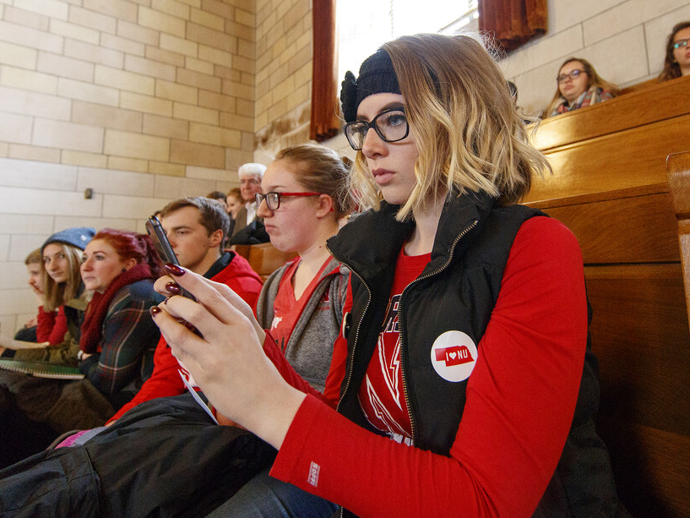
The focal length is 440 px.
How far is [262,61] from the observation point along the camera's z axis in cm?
571

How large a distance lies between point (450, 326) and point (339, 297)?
0.61 meters

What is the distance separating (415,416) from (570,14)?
2810 mm

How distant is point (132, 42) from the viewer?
508 cm

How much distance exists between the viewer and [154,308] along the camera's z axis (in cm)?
59

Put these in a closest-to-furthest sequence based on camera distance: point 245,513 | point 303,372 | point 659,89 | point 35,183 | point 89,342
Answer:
1. point 245,513
2. point 303,372
3. point 659,89
4. point 89,342
5. point 35,183

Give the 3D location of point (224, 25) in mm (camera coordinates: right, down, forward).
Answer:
(-1525, -2978, 5687)

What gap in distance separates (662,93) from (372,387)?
144 cm

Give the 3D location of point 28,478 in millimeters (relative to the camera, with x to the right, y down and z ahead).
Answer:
(-514, 358, 745)

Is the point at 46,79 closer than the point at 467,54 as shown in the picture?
No

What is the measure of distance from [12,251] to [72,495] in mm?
4526

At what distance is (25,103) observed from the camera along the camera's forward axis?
450cm

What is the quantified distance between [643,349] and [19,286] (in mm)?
5105

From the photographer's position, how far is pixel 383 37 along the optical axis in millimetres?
4059

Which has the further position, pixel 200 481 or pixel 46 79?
pixel 46 79

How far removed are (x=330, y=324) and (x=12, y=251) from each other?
443 centimetres

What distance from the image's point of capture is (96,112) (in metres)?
4.82

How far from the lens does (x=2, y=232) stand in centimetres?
431

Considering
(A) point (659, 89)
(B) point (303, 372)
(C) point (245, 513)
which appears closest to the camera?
(C) point (245, 513)

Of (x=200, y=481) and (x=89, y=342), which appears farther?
(x=89, y=342)

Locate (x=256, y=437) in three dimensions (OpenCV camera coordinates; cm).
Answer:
(-16, 32, 80)

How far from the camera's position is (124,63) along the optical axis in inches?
198

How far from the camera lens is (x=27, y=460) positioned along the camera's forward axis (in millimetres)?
849
